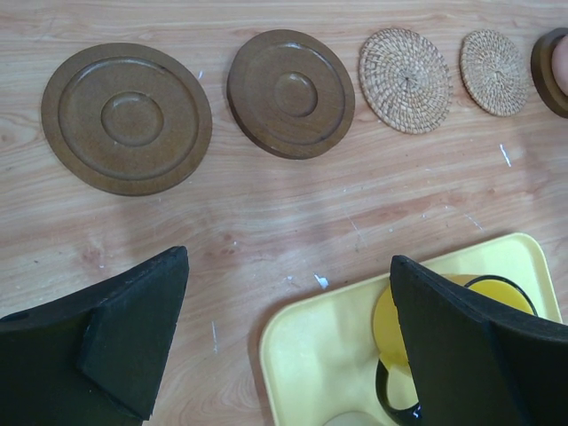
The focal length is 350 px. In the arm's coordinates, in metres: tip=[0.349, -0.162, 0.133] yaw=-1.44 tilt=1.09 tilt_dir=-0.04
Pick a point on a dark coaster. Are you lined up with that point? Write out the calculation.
Dark coaster: pixel (127, 113)
Spot straight below the gripper: (238, 268)
Offset right in the image ≈ -0.088 m
Offset up in the image ≈ 0.104 m
Image right, in the arm's axes = (cos(yaw), sin(yaw)) = (cos(-1.44), sin(-1.44)) = (0.130, -0.991)
Image up, in the arm's axes = (-sin(yaw), cos(yaw)) = (0.991, 0.130)
Move = offset right × image right + offset up × image up = -0.088 × (0.130, -0.991) + 0.104 × (0.991, 0.130) = (0.092, 0.101) m
New position = tip + move = (0.349, -0.162) + (0.092, 0.101) = (0.441, -0.061) m
Length of the move = √(0.092² + 0.101²) = 0.137 m
Lined up (within 0.02 m)? 0.137 ≥ 0.02, so no
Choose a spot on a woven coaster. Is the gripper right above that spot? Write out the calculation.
Woven coaster: pixel (403, 70)
Spot straight below the gripper: (238, 268)
Offset right in the image ≈ 0.145 m
Offset up in the image ≈ 0.193 m
Image right, in the arm's axes = (cos(yaw), sin(yaw)) = (cos(-1.44), sin(-1.44)) = (0.130, -0.991)
Image up, in the arm's axes = (-sin(yaw), cos(yaw)) = (0.991, 0.130)
Move = offset right × image right + offset up × image up = 0.145 × (0.130, -0.991) + 0.193 × (0.991, 0.130) = (0.210, -0.119) m
New position = tip + move = (0.349, -0.162) + (0.210, -0.119) = (0.559, -0.281) m
Length of the move = √(0.210² + (-0.119)²) = 0.241 m
Lined up (within 0.02 m)? 0.241 ≥ 0.02, so no
